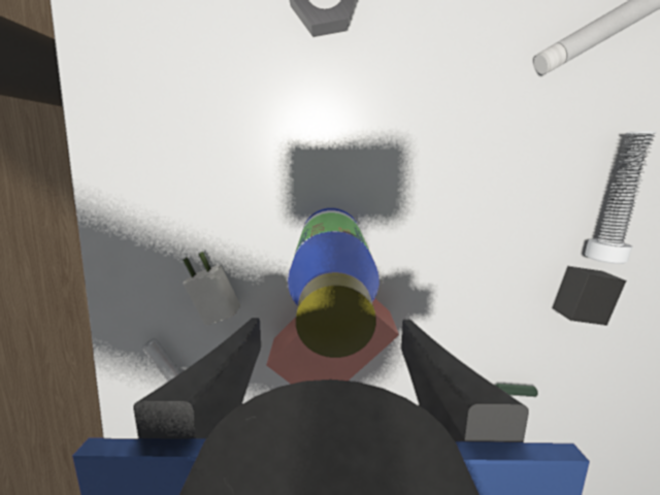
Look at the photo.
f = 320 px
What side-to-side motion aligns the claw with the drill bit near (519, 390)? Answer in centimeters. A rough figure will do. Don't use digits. Right sixteen centimetres.
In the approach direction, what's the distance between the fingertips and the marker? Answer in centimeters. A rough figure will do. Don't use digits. Nine centimetres.
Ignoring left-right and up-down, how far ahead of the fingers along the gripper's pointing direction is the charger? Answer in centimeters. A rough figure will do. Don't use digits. Eight centimetres.
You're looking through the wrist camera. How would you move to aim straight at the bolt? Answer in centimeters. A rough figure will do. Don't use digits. Right twenty centimetres, then up five centimetres.
